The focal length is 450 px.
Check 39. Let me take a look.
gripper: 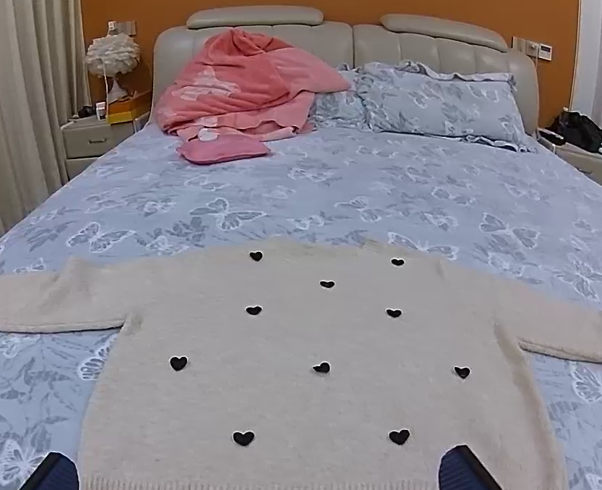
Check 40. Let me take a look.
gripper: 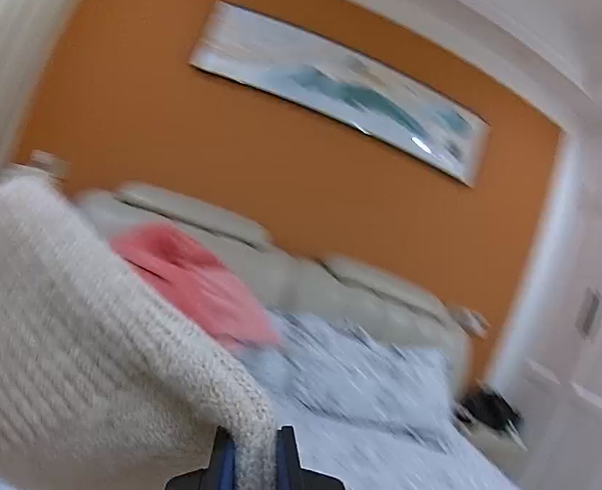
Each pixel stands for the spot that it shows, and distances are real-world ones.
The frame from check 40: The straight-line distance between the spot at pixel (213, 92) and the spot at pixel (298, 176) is 54.7 centimeters.
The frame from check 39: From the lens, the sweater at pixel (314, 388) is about 44.6 centimeters away.
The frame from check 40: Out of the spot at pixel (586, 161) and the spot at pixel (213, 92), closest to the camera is the spot at pixel (213, 92).
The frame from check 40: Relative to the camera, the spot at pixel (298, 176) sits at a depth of 199.3 centimeters.
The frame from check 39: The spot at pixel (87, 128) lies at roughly 196.0 centimeters from the camera.
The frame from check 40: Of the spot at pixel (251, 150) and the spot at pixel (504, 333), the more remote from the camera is the spot at pixel (504, 333).
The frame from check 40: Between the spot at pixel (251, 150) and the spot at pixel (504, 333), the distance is 166.9 centimeters.
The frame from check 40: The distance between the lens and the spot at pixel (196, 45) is 190.6 centimeters.
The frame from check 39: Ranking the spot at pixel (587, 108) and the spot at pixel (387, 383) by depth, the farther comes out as the spot at pixel (587, 108).
